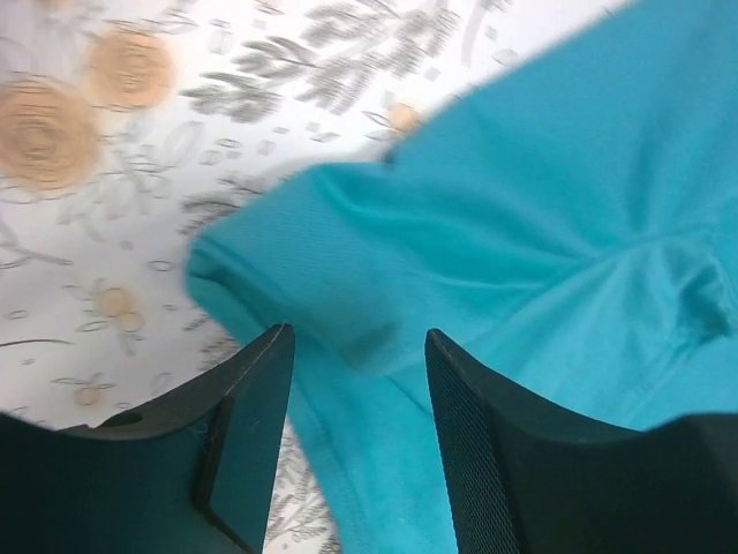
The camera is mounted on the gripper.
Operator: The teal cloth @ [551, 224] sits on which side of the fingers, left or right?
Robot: right
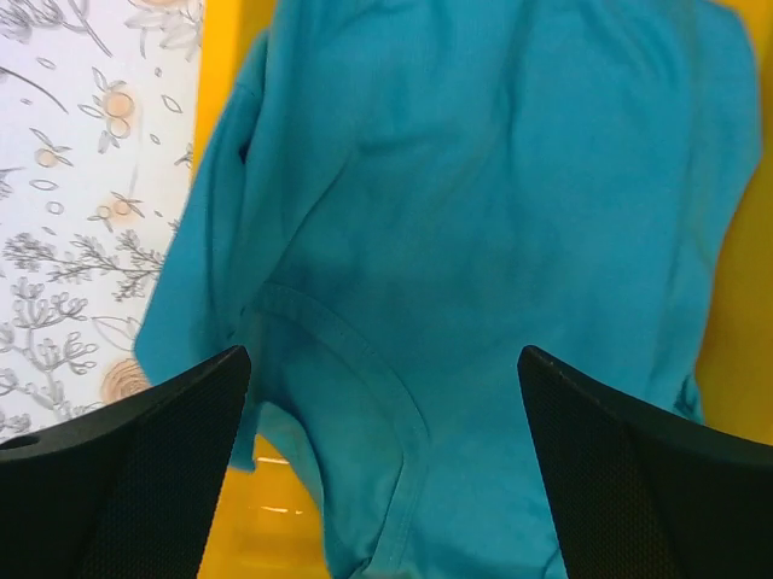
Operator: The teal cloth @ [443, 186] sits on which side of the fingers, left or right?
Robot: right
